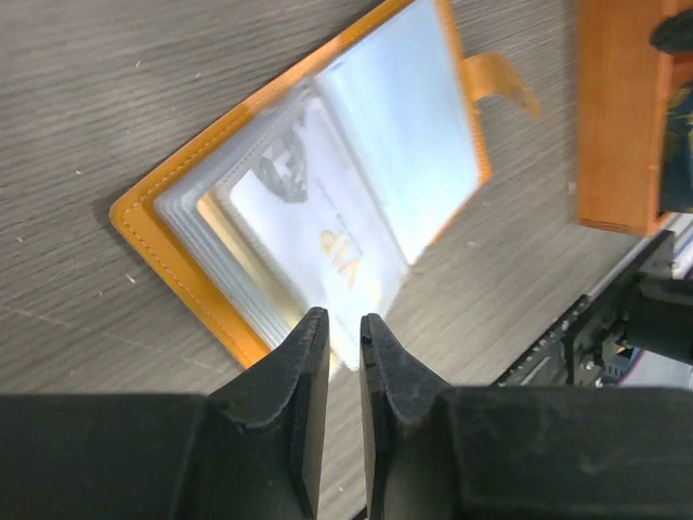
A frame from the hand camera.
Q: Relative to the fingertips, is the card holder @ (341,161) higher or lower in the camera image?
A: The card holder @ (341,161) is higher in the camera image.
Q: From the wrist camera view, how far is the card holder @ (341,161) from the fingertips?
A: It's 2.3 in.
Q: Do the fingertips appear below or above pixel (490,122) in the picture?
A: In the picture, the fingertips are below pixel (490,122).
